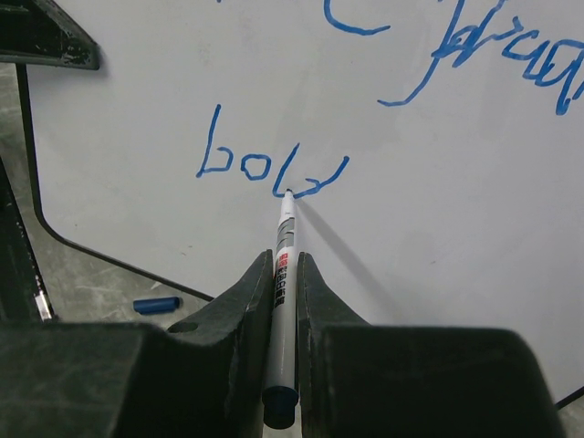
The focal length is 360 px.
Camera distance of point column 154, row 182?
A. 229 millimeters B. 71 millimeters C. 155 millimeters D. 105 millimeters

A. 229 millimeters

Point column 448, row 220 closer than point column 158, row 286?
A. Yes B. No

A. Yes

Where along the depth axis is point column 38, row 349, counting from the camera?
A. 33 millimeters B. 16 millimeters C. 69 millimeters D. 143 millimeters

A. 33 millimeters

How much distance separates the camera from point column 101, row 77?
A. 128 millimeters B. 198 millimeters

B. 198 millimeters

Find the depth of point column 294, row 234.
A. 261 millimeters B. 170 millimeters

B. 170 millimeters

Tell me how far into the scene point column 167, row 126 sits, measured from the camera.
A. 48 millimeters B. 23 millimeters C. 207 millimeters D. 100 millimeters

C. 207 millimeters

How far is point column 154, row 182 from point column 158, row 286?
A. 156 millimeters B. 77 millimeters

A. 156 millimeters

